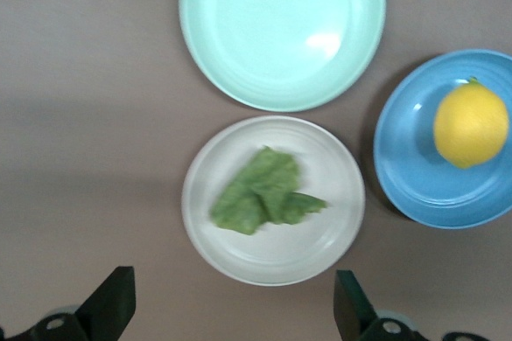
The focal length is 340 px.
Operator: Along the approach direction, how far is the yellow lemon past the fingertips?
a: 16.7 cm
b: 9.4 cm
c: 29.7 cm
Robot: a
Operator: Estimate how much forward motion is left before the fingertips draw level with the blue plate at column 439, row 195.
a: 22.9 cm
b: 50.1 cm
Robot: a
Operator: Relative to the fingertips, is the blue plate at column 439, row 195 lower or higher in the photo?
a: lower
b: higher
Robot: b
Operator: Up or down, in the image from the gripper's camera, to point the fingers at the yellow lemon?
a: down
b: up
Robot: b
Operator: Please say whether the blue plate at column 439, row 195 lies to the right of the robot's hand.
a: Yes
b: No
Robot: a
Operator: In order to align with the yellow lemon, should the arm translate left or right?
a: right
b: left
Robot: a
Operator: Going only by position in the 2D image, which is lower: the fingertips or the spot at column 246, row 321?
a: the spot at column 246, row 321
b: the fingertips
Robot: a
